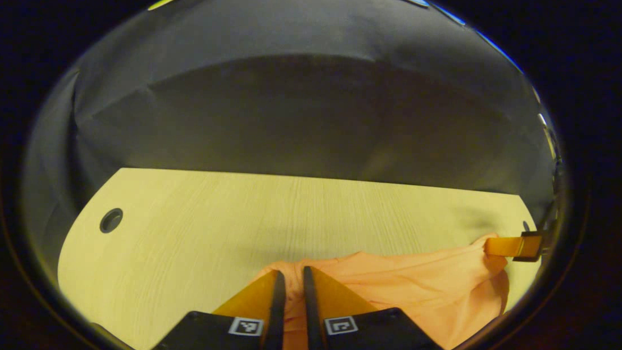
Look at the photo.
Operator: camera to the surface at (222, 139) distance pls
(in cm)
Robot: Approximately 23.3 cm.
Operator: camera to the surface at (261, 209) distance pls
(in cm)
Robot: Approximately 21.1 cm.
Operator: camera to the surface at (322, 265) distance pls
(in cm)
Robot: Approximately 15.0 cm.
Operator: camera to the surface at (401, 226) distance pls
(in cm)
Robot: Approximately 20.1 cm.
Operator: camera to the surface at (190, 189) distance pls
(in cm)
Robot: Approximately 22.9 cm.
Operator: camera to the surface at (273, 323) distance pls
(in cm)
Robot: Approximately 5.7 cm.
